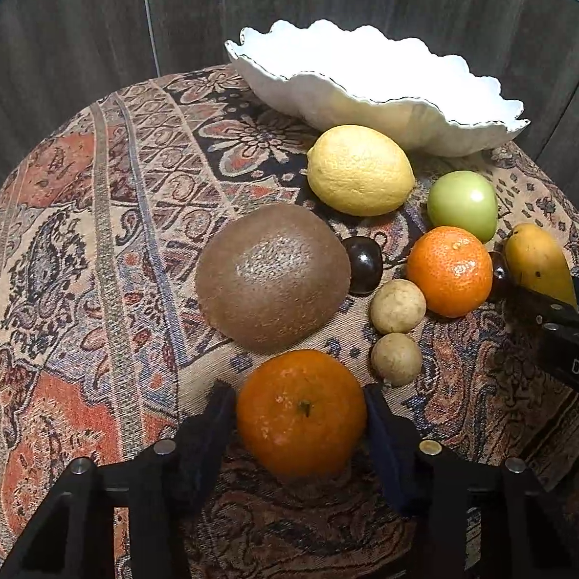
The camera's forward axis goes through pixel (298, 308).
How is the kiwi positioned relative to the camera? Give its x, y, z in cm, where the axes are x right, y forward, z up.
(-0.8, 10.7, 1.4)
